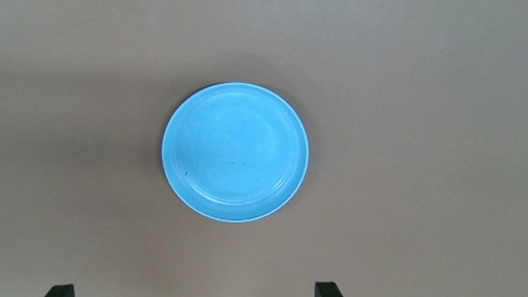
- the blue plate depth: 56.7 centimeters
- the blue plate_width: 19.6 centimeters
